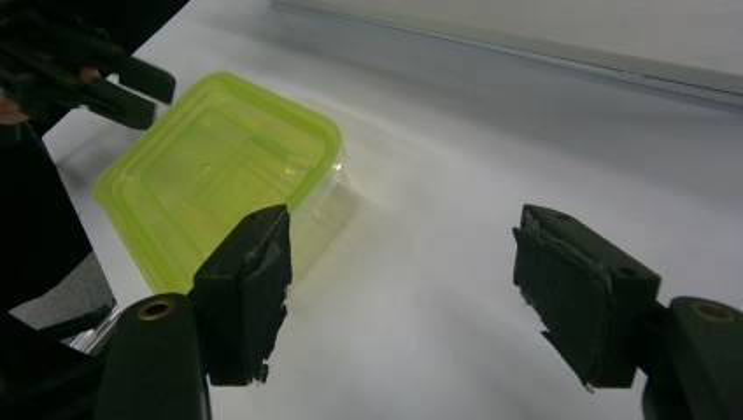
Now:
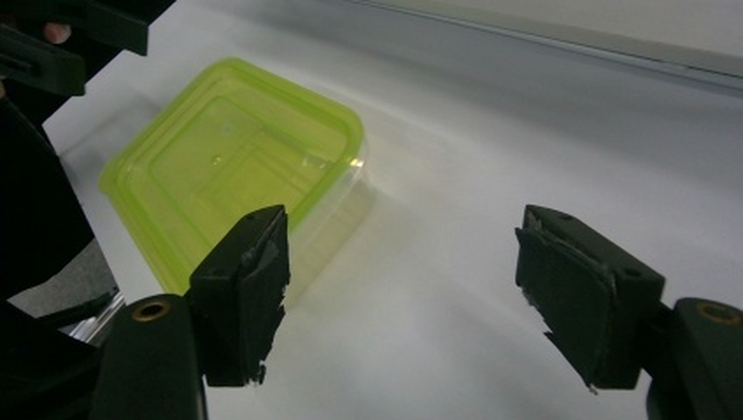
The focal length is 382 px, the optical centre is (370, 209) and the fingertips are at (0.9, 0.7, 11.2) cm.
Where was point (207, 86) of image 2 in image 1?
[198, 99]
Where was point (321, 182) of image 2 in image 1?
[302, 187]
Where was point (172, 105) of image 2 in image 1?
[165, 117]
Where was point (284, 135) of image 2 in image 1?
[271, 144]
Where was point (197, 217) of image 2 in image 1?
[188, 225]
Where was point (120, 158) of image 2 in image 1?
[114, 168]
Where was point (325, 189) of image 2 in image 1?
[305, 193]
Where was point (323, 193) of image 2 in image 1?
[303, 197]
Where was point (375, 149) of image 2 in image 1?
[355, 155]
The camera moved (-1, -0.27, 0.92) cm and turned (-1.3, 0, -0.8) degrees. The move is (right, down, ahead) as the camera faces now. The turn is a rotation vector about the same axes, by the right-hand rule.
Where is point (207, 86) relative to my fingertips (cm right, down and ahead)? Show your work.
Match in image 1: (198, 99)
Lens distortion: small
Corrected for the turn = (198, 99) rotated by (1.3, 0, 0.8) degrees = (198, 87)
Disparity in x = 198 - 207 = -9 px, too small to triangulate
Estimated depth ≈ 23.9 cm
Right of the camera = (x - centre x) · depth / focal length = (207 - 370) · 23.9 / 382 = -10.2 cm
Down from the camera = (y - centre y) · depth / focal length = (86 - 209) · 23.9 / 382 = -7.7 cm
From the fingertips = (right, down, depth) - fingertips = (-10.2, -7.7, 23.9) - (0.9, 0.7, 11.2) = (-11.1, -8.4, 12.7) cm
Between the fingers? no
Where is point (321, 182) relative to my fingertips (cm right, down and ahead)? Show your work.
Match in image 1: (302, 187)
Lens distortion: small
Corrected for the turn = (302, 187) rotated by (1.3, 0, 0.8) degrees = (302, 177)
Disparity in x = 302 - 321 = -19 px
Pixels from centre = 302 - 370 = -68 px
Depth = (focal length · move right - pixels from centre · move ahead) / disparity = (382 · (-1) - (-68) · 0.92) / (-19) = (-382 - (-62.56)) / (-19) = -319.44 / (-19) = 16.8 cm
Right of the camera = (x - centre x) · depth / focal length = (321 - 370) · 16.8 / 382 = -2.2 cm
Down from the camera = (y - centre y) · depth / focal length = (182 - 209) · 16.8 / 382 = -1.2 cm
From the fingertips = (right, down, depth) - fingertips = (-2.2, -1.2, 16.8) - (0.9, 0.7, 11.2) = (-3.1, -1.9, 5.6) cm
Between the fingers? no
